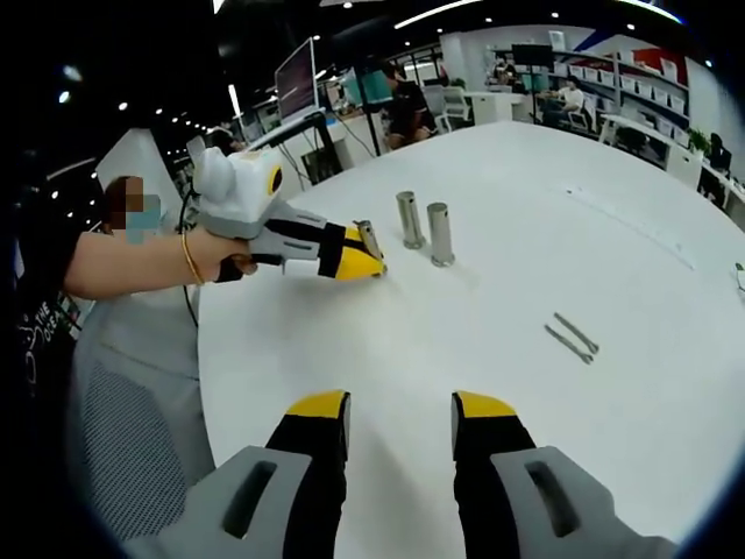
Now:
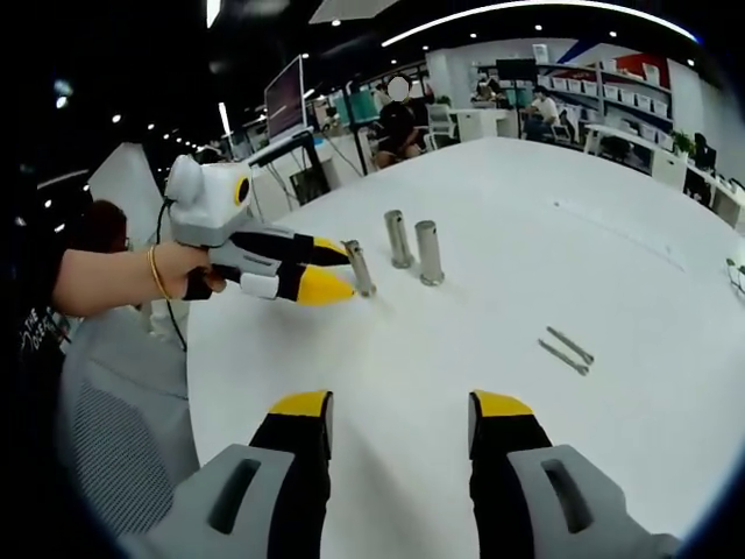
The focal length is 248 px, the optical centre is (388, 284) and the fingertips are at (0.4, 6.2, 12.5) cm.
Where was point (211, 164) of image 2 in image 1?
[237, 155]
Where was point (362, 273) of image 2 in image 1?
[374, 252]
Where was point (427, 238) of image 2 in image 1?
[439, 220]
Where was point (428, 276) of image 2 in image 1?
[439, 258]
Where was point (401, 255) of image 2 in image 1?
[412, 236]
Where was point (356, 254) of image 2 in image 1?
[368, 234]
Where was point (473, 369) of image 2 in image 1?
[480, 355]
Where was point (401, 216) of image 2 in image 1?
[413, 197]
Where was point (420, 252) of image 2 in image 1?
[431, 234]
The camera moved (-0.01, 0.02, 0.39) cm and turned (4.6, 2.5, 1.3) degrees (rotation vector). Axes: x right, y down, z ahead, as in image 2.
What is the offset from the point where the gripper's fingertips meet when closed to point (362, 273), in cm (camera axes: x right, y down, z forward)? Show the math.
Same point in image 1: (374, 252)
Lens distortion: small
Corrected for the turn = (374, 252) rotated by (-4.6, -2.5, -1.3) degrees = (363, 272)
Disparity in x = 363 - 362 = 1 px, too small to triangulate
Estimated depth ≈ 24.0 cm
Right of the camera = (x - centre x) · depth / focal length = (362 - 388) · 24.0 / 248 = -2.5 cm
Down from the camera = (y - centre y) · depth / focal length = (273 - 284) · 24.0 / 248 = -1.1 cm
From the fingertips = (right, down, depth) - fingertips = (-2.5, -1.1, 24.0) - (0.4, 6.2, 12.5) = (-2.9, -7.3, 11.5) cm
If I closed now, would that point be between the fingertips? no
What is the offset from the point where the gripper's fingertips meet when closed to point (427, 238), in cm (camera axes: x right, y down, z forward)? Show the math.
Same point in image 1: (439, 220)
Lens distortion: small
Corrected for the turn = (439, 220) rotated by (-4.6, -2.5, -1.3) degrees = (426, 240)
Disparity in y = 240 - 238 = 2 px, too small to triangulate
Estimated depth ≈ 21.8 cm
Right of the camera ≈ 3.6 cm
Down from the camera ≈ -4.2 cm
From the fingertips = (right, down, depth) - fingertips = (3.6, -4.2, 21.8) - (0.4, 6.2, 12.5) = (3.2, -10.4, 9.3) cm
If I closed now, would that point be between the fingertips? no
